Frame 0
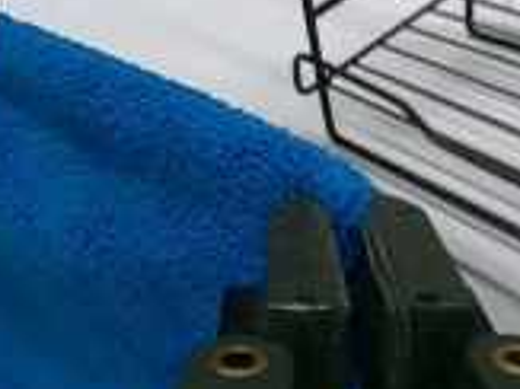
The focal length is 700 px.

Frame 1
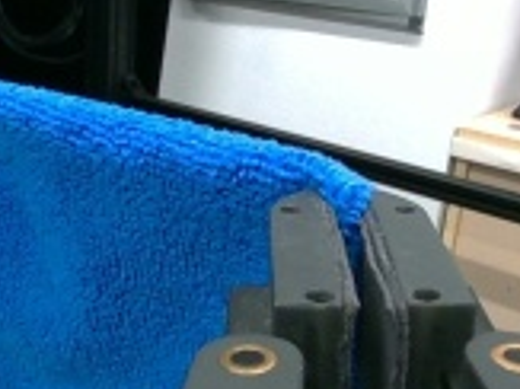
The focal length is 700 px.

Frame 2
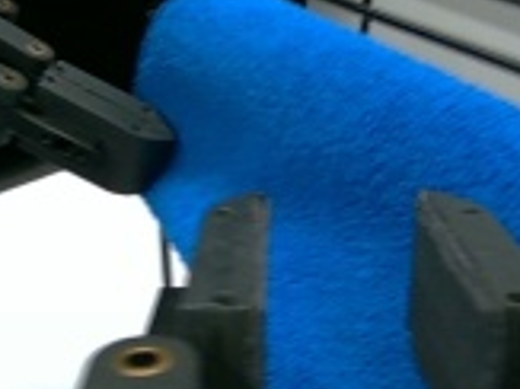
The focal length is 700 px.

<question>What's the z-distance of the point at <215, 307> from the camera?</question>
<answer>approximately 7.1cm</answer>
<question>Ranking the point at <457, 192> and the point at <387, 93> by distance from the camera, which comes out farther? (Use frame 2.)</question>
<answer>the point at <387, 93></answer>
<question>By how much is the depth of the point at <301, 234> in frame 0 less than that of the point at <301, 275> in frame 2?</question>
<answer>6.5cm</answer>
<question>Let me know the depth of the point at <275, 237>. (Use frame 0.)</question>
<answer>approximately 9.1cm</answer>
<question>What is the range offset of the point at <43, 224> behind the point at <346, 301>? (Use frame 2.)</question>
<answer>approximately 42.0cm</answer>
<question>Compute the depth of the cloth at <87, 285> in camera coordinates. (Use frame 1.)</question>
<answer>approximately 16.7cm</answer>
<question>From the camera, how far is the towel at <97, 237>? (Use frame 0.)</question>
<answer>approximately 16.2cm</answer>
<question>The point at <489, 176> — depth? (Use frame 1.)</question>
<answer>approximately 138.5cm</answer>
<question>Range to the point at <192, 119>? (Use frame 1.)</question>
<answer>approximately 147.3cm</answer>
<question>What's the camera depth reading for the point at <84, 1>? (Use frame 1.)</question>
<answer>approximately 157.4cm</answer>
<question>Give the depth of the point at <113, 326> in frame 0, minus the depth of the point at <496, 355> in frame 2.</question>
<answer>9.5cm</answer>
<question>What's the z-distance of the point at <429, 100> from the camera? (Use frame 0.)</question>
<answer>approximately 32.9cm</answer>
